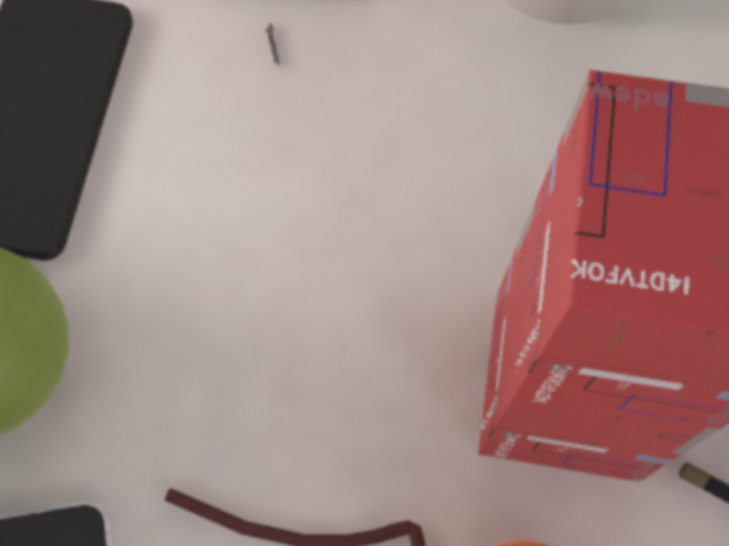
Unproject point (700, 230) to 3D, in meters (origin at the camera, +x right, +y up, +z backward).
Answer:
(0.090, 0.011, -0.294)

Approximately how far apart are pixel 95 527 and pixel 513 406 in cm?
18.4

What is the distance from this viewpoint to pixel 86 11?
53.3 cm

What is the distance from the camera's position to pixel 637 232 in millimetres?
293

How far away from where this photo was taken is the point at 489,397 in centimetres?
45.7

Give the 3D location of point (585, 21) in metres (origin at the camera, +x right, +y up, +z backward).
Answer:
(0.111, 0.127, -0.545)

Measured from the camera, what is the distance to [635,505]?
46.3 centimetres

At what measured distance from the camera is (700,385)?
1.076 ft

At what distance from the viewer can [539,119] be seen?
52.7cm

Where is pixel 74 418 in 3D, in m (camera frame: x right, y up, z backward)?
(-0.127, -0.064, -0.469)

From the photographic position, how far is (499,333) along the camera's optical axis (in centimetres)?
45.4

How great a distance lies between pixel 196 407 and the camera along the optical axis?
47.2cm

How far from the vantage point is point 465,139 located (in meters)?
0.522
